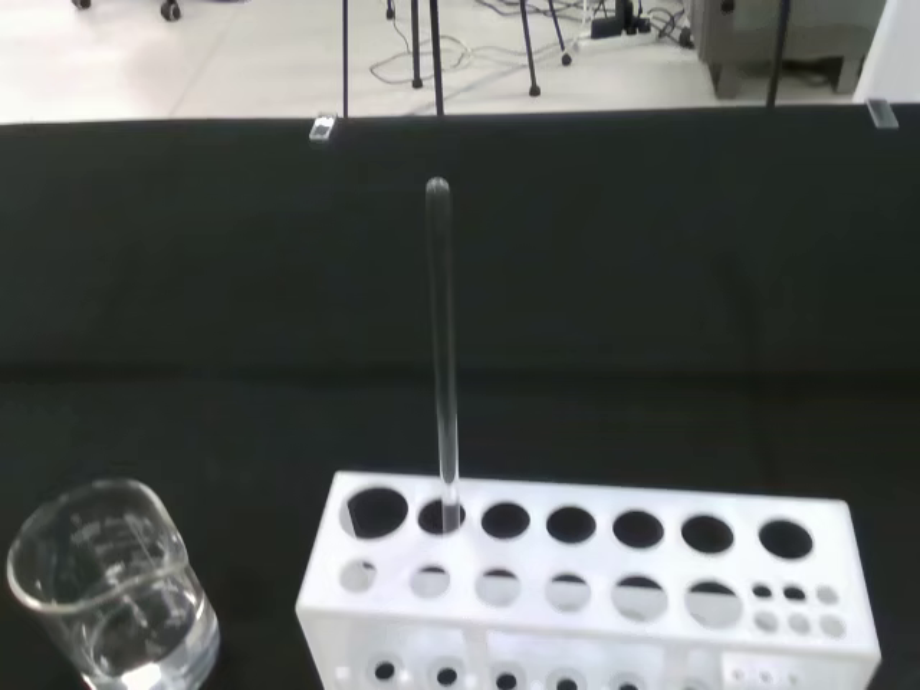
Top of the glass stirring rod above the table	24.8 cm
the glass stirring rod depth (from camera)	28.7 cm
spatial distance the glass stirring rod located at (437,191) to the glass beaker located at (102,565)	27.2 cm
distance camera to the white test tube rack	36.1 cm
